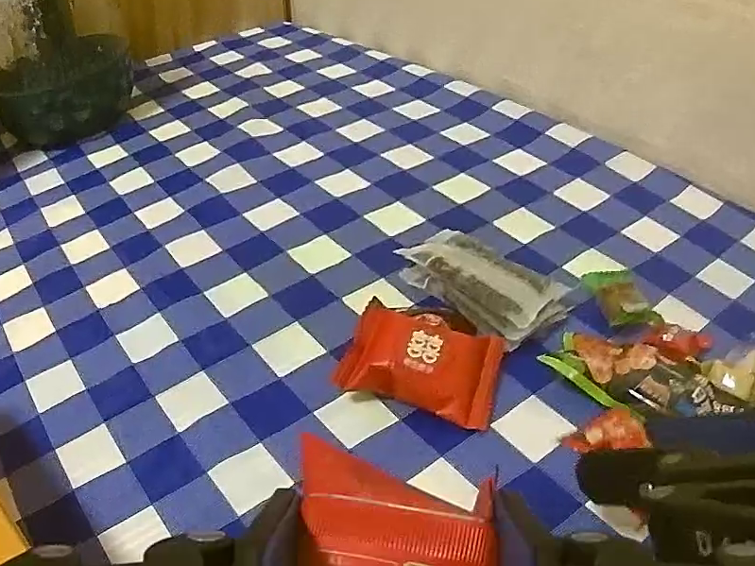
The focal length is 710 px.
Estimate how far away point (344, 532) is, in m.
0.138
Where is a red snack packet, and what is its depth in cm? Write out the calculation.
Location: (410, 356)
Opposite edges: (354, 340), (496, 385)
Span in pixels = √((496 - 354)² + (385 - 340)²) = 149 px
Real span ≈ 6.6 cm
Distance = focal length × real span / span in pixels = 710 × 6.6 / 149 = 31.4 cm
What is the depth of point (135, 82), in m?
0.607
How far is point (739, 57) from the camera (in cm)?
37.9
